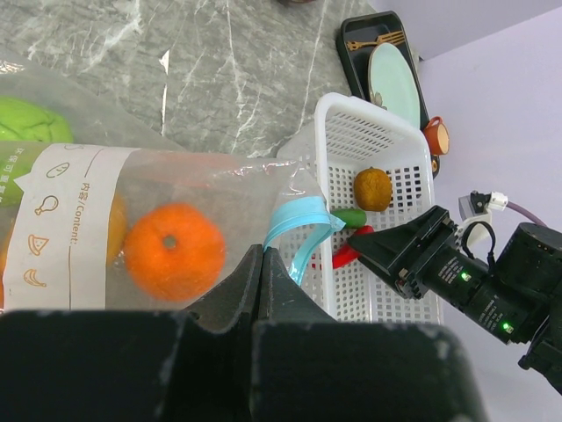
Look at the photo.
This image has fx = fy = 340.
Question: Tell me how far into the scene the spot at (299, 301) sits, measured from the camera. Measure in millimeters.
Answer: 87 mm

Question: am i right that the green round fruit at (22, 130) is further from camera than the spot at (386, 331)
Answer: Yes

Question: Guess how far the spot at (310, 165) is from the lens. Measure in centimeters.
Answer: 34.6 cm

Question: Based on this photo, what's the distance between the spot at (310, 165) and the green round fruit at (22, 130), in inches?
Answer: 9.2 in

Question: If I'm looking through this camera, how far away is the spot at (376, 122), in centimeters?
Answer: 42.4 cm

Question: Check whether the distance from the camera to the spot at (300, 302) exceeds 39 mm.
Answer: Yes

